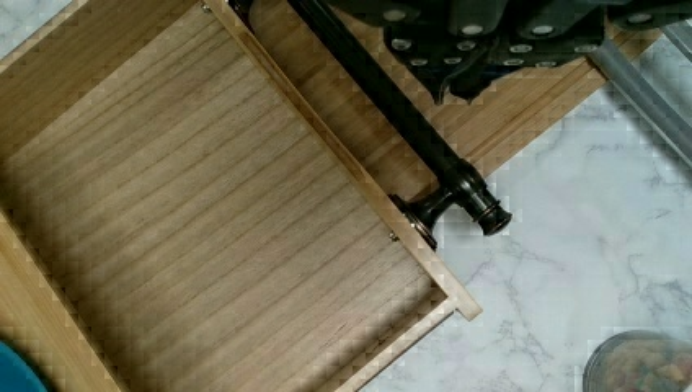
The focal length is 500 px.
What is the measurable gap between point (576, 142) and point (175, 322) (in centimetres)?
37.6

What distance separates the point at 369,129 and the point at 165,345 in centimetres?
25.3

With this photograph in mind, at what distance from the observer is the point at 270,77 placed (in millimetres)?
364

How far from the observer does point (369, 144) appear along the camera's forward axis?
43.6 cm

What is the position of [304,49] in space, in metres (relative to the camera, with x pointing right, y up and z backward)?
(-0.044, 0.126, -0.451)

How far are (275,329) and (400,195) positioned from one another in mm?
154

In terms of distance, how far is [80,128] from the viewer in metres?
0.458

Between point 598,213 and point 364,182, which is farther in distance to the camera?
point 598,213

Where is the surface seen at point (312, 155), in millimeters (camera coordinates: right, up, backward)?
(-36, 30, -433)

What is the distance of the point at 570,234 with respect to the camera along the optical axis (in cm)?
42.8

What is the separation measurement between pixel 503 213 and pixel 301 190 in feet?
0.553

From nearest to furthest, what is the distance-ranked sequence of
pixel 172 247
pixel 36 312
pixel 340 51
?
pixel 36 312 < pixel 340 51 < pixel 172 247

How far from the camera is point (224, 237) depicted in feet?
1.419

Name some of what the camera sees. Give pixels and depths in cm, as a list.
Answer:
- black bar handle (392, 111): 37.5 cm
- pulled-out drawer (203, 221): 43.5 cm

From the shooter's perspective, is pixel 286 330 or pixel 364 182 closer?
pixel 364 182

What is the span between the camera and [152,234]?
1.439 ft

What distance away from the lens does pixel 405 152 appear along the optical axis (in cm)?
43.4

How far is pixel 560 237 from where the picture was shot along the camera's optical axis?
42.9 cm
